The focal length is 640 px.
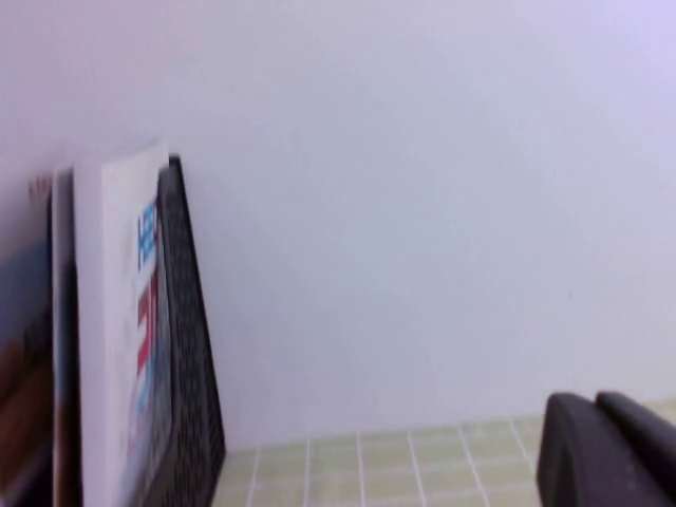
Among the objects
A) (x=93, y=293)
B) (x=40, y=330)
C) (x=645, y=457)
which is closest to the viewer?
(x=645, y=457)

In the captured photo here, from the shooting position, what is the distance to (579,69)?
1.608 ft

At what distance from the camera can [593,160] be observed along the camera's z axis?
51.0cm

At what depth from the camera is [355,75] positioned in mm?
504

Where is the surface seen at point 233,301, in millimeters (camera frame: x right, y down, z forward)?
(-83, 35, 551)

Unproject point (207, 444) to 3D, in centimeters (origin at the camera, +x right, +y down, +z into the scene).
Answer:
(-9.7, 14.6, 51.0)

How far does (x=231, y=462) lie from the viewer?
1.806 ft

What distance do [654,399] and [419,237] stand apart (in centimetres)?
25.3

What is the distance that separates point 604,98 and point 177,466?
0.414 meters

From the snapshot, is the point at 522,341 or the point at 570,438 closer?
the point at 570,438

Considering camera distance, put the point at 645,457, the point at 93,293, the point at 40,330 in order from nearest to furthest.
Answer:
the point at 645,457 → the point at 93,293 → the point at 40,330

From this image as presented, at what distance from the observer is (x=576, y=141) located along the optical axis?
506 millimetres

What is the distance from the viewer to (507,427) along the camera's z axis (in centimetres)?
55.1

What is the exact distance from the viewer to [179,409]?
43.9cm

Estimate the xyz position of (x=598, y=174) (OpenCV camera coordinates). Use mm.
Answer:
(214, -69, 513)

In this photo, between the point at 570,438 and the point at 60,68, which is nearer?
the point at 570,438

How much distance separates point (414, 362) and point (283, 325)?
0.119m

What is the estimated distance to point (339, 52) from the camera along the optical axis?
496 millimetres

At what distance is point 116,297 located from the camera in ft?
1.129

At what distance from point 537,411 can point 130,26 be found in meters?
0.467

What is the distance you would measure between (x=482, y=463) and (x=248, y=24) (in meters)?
0.388

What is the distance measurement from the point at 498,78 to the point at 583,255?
16.2 centimetres
